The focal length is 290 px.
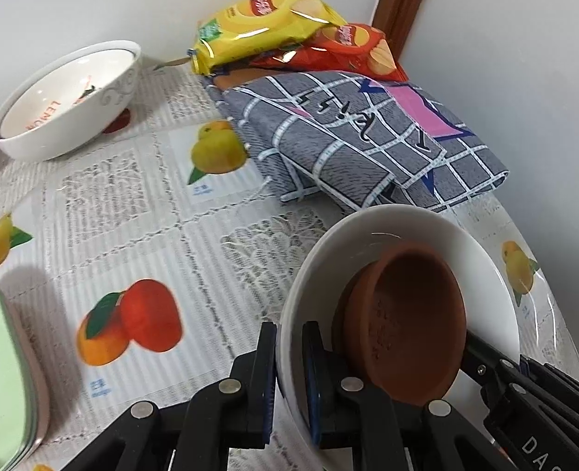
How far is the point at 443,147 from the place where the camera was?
0.883 ft

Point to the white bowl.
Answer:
(409, 241)

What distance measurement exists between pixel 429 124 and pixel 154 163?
28.8cm

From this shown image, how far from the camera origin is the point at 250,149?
242 mm

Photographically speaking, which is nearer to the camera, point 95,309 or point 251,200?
point 95,309

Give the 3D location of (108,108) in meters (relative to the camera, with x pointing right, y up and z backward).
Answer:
(-0.168, 0.123, -0.209)

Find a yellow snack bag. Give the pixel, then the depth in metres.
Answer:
(260,24), 0.264 metres

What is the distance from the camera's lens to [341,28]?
1.057 ft

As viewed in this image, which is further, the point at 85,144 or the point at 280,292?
the point at 85,144

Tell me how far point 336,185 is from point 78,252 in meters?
0.202

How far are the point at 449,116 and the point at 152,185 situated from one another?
338mm

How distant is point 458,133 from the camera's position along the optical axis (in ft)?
0.916

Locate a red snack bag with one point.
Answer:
(344,52)

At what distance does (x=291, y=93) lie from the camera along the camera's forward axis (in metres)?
0.249

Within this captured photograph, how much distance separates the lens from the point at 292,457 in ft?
0.452

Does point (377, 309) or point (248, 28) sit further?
point (248, 28)

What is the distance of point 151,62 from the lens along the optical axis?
331mm

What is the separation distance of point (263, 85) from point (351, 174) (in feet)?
0.466

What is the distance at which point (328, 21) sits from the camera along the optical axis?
0.843 ft

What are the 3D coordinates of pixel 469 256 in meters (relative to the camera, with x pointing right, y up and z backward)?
(0.092, -0.009, -0.125)

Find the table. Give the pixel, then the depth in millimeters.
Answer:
(182, 213), 213 millimeters

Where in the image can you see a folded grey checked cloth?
(352, 140)
